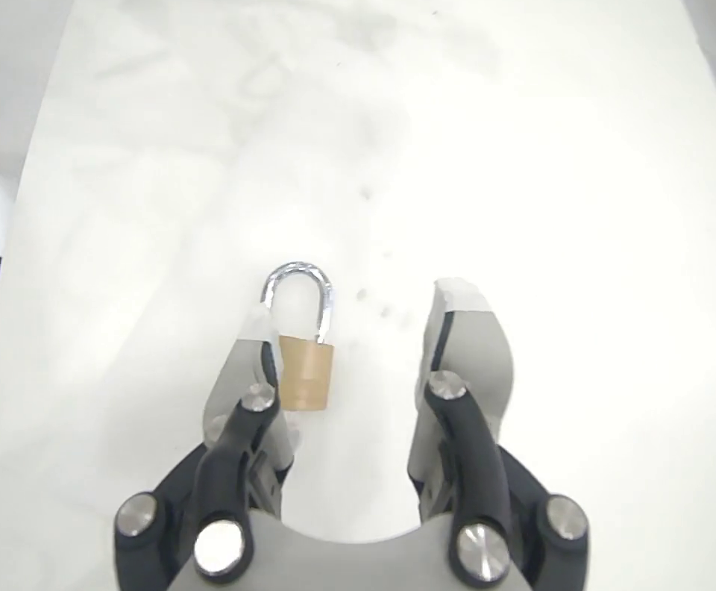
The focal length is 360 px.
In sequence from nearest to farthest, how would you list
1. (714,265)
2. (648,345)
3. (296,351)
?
(296,351), (648,345), (714,265)

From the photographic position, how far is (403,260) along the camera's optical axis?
0.732 ft

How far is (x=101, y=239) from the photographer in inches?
7.24

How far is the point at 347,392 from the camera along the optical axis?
193 millimetres

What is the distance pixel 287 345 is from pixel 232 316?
0.04 metres

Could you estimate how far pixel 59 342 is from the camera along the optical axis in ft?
0.54

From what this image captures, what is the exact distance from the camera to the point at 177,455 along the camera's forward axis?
0.541 ft

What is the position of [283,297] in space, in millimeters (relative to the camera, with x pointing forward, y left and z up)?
(198, 40, -1)

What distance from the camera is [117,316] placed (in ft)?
0.58

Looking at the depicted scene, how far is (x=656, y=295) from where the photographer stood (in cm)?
27.1

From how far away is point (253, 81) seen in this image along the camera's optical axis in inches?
9.11

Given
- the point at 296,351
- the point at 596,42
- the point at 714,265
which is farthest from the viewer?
the point at 596,42

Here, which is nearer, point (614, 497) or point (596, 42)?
point (614, 497)

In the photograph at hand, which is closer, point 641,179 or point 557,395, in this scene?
point 557,395

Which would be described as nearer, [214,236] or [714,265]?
[214,236]

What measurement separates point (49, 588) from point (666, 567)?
35.3 centimetres

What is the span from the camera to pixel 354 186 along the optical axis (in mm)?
228

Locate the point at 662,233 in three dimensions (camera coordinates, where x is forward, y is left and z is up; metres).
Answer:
(0.291, -0.247, 0.050)

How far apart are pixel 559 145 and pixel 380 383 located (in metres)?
0.24

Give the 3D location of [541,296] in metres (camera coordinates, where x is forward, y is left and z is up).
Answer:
(0.242, -0.123, -0.001)

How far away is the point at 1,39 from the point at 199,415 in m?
1.45

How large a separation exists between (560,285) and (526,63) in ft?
0.63

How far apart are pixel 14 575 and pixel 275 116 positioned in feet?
0.93
